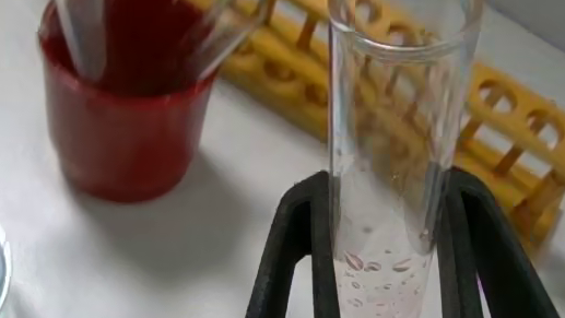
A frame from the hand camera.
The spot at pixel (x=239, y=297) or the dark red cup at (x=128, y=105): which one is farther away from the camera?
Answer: That's the spot at pixel (x=239, y=297).
